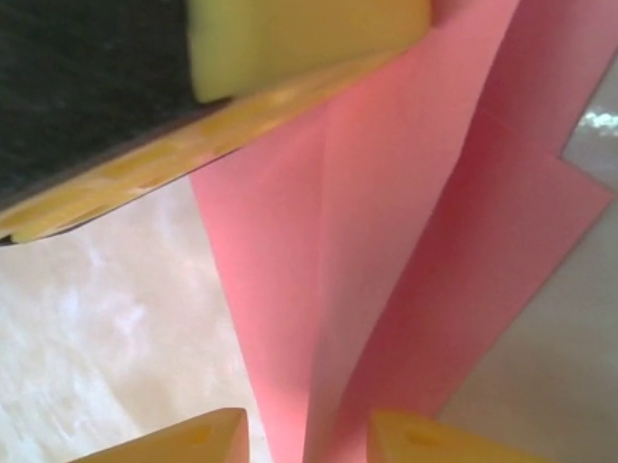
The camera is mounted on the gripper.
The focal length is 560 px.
distance from the paper sheet at x=414, y=230 to point x=60, y=280 is roughly 0.118 meters
The camera's distance to the paper sheet at x=414, y=230 comes out to 0.093 meters.
The photo places point x=60, y=280 at a depth of 0.166 meters.
Relative to the camera, point x=304, y=331 sits at a depth of 0.113 meters.
Along the optical axis, point x=229, y=382 is offset behind point x=350, y=340 by 0.026 meters.
In camera coordinates, point x=412, y=408 has a depth of 0.099 meters.
Point x=598, y=374 sits 0.081 meters from the camera.
